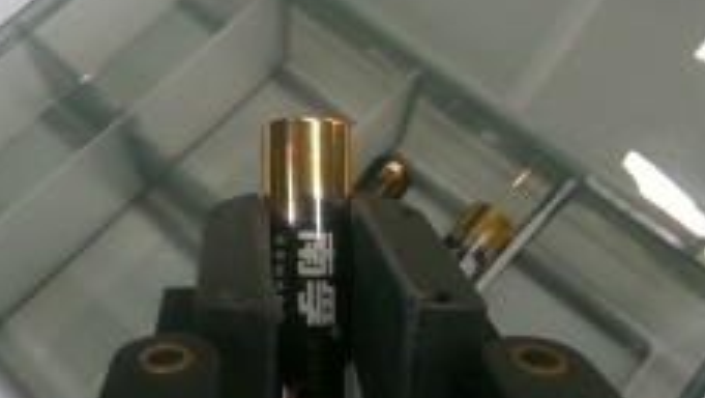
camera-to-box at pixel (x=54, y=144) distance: 21.1 centimetres.
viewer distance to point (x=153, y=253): 19.9 centimetres.
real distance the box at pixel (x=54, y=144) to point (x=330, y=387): 16.1 centimetres.
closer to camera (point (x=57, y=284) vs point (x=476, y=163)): Point (x=57, y=284).
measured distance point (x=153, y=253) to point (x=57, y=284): 3.0 centimetres.
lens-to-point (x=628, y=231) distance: 18.0 centimetres.
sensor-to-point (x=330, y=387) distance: 8.9 centimetres.
